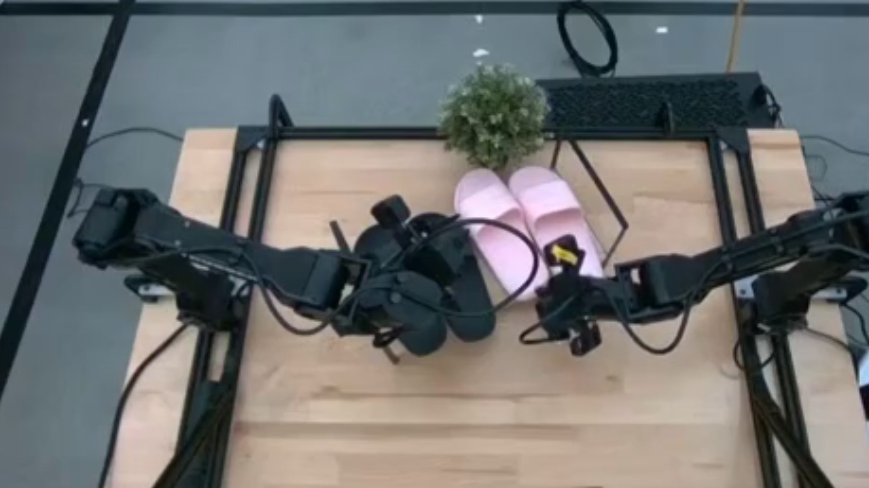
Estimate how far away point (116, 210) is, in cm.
68.0
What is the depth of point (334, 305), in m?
0.675
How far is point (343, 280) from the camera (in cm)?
68.8
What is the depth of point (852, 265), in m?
0.677
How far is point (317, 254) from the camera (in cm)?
68.0
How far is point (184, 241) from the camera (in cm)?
64.6
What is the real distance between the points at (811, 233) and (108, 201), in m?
0.788
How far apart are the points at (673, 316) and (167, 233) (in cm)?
60.2
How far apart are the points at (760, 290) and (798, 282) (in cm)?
8.4
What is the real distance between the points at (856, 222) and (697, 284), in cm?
18.8
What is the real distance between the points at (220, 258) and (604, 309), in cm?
46.5
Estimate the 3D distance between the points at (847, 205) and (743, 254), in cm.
13.2
